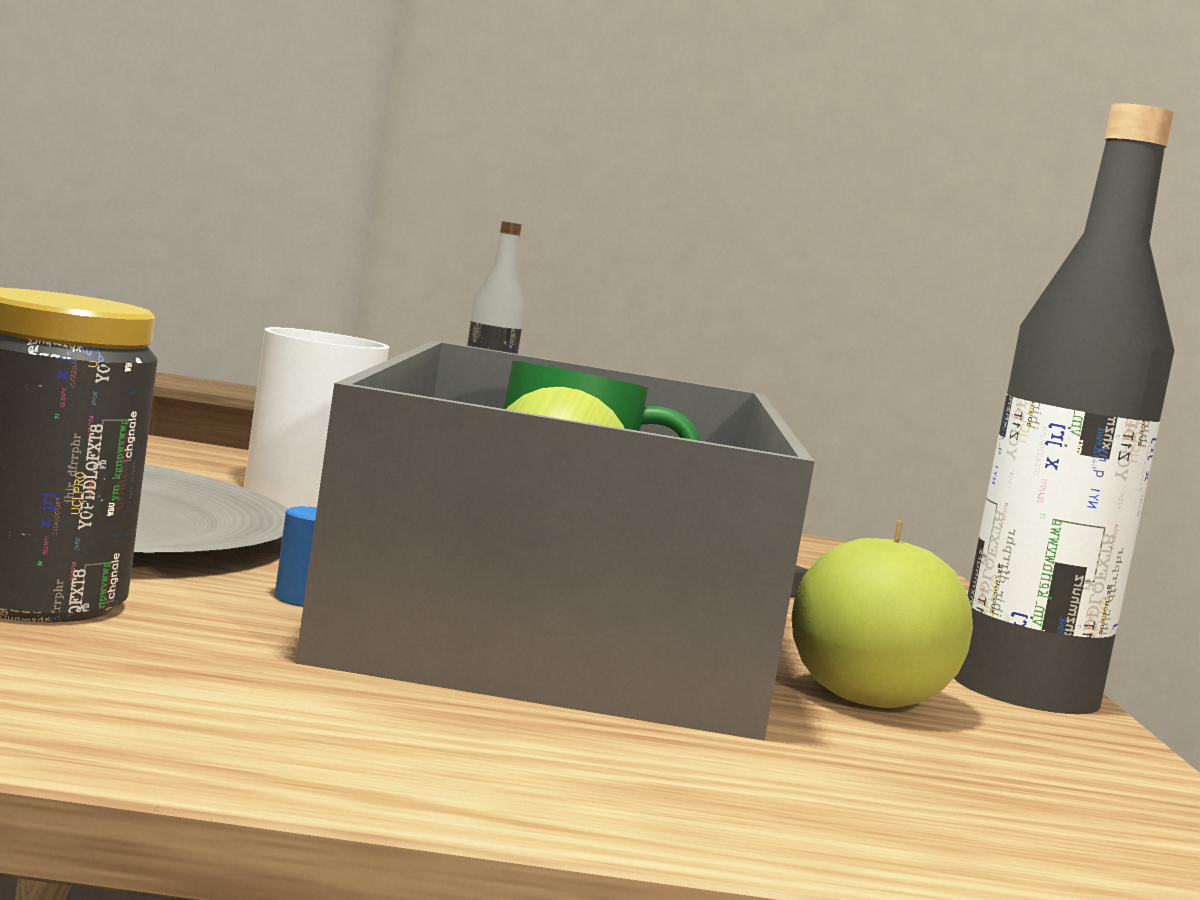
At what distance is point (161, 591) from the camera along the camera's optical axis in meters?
0.752

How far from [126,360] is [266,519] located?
0.234 m

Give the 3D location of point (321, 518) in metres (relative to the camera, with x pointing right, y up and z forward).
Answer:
(-0.116, -0.029, 0.664)

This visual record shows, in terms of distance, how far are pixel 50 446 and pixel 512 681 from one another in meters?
0.214

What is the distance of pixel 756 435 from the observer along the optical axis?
0.883 metres

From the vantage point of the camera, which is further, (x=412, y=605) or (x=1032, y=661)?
(x=1032, y=661)

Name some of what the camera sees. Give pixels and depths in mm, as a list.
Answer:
- bottle [1076,447]: 778 mm
- jar [70,451]: 659 mm

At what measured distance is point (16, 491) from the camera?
656 mm

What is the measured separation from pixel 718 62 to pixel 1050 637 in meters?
3.267

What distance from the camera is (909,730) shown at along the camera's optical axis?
0.721 m

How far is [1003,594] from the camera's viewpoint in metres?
0.800

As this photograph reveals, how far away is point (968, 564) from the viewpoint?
3.479m

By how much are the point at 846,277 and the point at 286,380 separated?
2806mm

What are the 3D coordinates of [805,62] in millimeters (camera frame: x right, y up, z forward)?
(481, 907, 3733)

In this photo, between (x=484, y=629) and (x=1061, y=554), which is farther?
(x=1061, y=554)

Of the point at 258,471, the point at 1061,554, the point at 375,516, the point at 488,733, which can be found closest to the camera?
the point at 488,733

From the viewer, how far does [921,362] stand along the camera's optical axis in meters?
3.548

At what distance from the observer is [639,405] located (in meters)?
0.866
